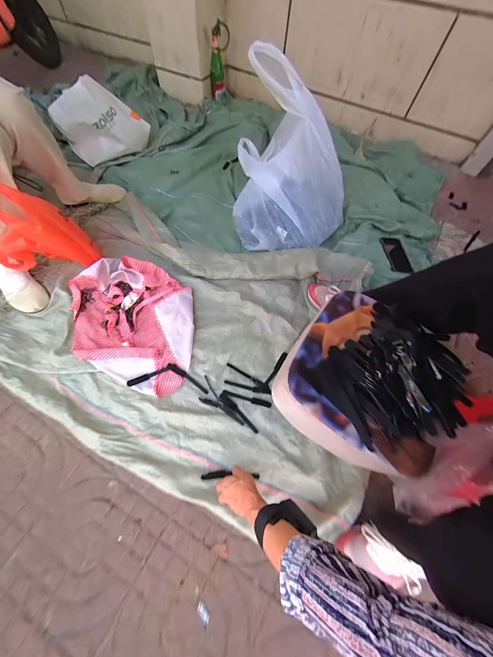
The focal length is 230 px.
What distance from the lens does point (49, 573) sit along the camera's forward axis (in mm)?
473

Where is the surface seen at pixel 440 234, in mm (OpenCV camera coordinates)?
(780, -377, 927)

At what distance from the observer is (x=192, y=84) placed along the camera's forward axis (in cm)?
123.2

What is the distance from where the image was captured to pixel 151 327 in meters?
0.702

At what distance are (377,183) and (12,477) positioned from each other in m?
1.506

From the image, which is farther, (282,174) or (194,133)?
(194,133)

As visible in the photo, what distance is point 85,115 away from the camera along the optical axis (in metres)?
0.853

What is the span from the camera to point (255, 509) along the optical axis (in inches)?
14.70

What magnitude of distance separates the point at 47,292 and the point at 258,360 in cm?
70.2

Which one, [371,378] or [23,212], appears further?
[23,212]

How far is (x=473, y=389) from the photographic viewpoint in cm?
68.5

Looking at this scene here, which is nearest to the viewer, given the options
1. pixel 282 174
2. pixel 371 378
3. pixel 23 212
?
pixel 371 378

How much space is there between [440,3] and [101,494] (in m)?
1.806

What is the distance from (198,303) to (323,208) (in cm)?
53.9

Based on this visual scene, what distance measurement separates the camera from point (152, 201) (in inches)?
38.31

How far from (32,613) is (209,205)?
46.90 inches

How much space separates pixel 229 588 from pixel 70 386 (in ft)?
1.952

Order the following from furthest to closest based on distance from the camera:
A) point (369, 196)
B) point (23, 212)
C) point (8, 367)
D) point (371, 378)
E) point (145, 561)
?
point (369, 196)
point (8, 367)
point (23, 212)
point (145, 561)
point (371, 378)

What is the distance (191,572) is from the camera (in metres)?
0.474

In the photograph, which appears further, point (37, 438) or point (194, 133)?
point (194, 133)

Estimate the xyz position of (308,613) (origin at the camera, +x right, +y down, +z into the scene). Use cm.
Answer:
(6.6, 30.5, 24.7)

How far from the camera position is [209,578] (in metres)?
0.470

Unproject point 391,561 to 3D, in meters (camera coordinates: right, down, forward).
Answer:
(0.271, 0.437, 0.431)
